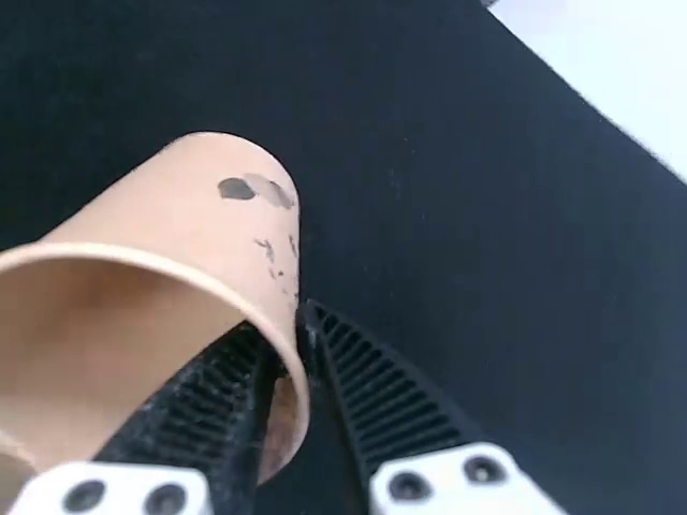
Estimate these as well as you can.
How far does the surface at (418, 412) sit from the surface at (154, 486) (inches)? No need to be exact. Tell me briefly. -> The distance separating the surface at (154, 486) and the surface at (418, 412) is roughly 2in.
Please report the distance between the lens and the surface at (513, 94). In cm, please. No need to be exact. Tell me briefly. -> Seen from the camera, the surface at (513, 94) lies at a depth of 33cm.
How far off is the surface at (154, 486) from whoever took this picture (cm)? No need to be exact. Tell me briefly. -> The surface at (154, 486) has a depth from the camera of 7cm.
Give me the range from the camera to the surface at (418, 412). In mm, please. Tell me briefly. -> The surface at (418, 412) is at a depth of 95mm.
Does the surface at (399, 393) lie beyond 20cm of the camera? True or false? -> false
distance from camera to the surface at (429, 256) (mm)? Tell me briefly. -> From the viewpoint of this photo, the surface at (429, 256) is 266mm away.
